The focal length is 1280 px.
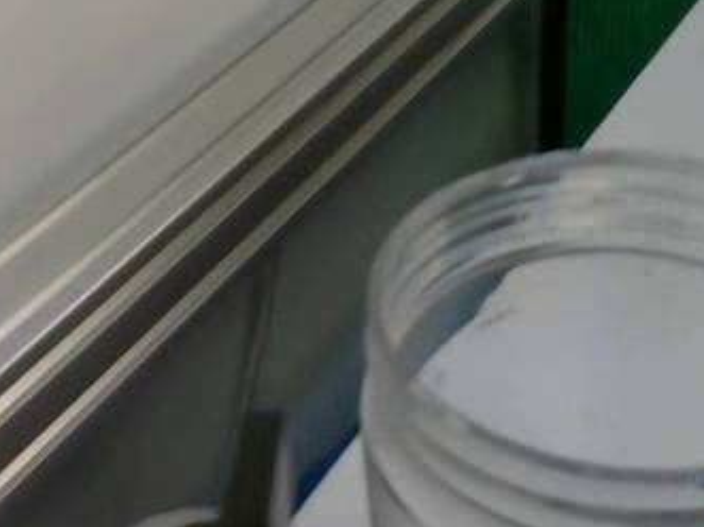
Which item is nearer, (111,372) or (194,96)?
(111,372)

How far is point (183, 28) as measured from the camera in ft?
1.919

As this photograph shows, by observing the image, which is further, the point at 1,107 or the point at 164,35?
the point at 164,35

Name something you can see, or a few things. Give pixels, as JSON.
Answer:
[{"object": "jar", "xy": [634, 396]}]

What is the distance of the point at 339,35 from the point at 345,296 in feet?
0.824

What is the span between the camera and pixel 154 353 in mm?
486

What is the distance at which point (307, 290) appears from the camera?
2.479 feet

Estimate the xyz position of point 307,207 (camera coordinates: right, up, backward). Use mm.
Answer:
(-20, 25, -570)

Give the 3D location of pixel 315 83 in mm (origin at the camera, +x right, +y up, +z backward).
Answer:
(-16, 78, -556)

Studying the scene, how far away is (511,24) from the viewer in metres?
0.905

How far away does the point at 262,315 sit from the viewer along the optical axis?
2.338 ft

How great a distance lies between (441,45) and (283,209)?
0.479 ft

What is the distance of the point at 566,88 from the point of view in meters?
0.834

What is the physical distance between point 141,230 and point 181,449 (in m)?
0.232

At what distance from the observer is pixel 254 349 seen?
0.717m

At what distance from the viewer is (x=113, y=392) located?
0.468 metres

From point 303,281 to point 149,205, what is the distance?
260 mm

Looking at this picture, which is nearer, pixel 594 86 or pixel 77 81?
pixel 77 81
